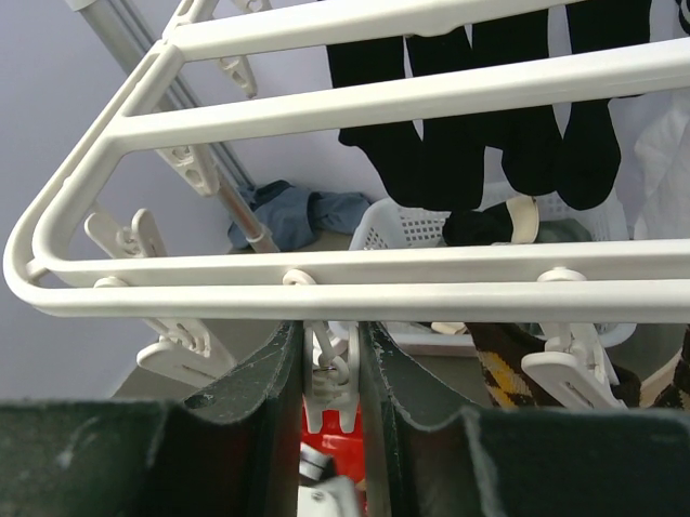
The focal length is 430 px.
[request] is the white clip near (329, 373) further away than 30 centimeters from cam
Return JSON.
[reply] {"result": false}
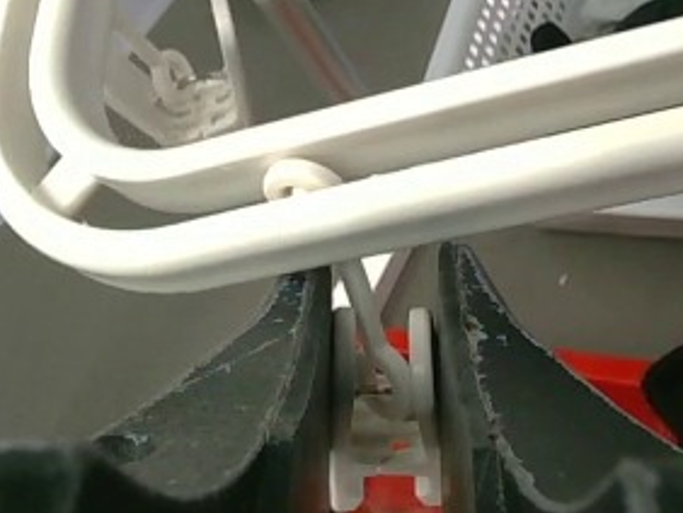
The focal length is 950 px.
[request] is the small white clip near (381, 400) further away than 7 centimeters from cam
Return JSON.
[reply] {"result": true}
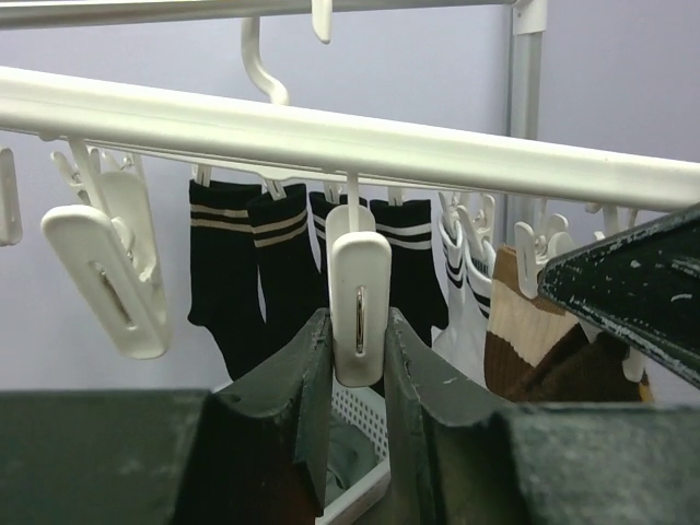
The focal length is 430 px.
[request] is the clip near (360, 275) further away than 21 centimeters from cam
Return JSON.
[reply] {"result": false}
